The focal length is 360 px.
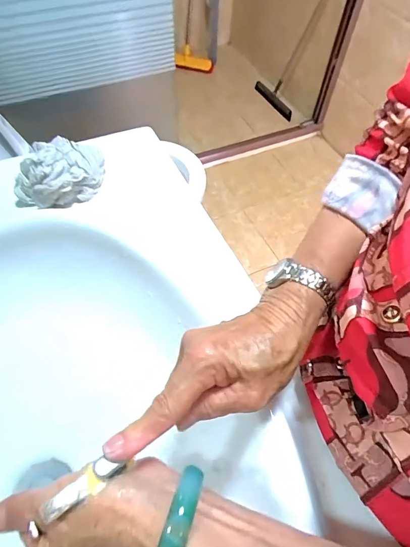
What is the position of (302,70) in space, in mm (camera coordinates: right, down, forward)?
(464, -964, 1710)

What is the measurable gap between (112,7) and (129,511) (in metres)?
1.264

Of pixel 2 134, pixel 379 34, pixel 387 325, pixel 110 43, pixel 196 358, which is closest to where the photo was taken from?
pixel 387 325

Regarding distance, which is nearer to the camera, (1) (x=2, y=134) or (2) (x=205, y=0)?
(1) (x=2, y=134)

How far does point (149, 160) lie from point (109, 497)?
92.0cm

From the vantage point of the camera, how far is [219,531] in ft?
0.669

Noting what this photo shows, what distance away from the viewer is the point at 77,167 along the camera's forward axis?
1.387ft

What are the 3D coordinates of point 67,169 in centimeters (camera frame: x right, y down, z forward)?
(-16.0, -12.1, 41.9)

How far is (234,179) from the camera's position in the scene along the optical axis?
1.590 meters

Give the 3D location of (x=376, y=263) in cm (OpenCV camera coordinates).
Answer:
(11.4, -0.7, 23.9)

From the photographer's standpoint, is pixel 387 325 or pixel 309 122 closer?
pixel 387 325

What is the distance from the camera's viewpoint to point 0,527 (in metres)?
0.232

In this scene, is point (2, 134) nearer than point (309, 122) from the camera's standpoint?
Yes

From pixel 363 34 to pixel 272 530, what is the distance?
164.0 cm

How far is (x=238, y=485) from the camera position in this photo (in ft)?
1.016

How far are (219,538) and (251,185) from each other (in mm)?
1508

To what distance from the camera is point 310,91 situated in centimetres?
179.3

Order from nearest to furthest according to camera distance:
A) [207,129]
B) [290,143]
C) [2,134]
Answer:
[2,134], [290,143], [207,129]

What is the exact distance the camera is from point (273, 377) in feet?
0.778

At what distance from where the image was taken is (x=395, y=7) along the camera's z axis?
1260mm

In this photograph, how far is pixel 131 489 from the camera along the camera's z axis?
0.700ft

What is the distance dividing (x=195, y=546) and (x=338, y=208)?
0.238 metres

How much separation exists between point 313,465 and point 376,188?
0.722 feet
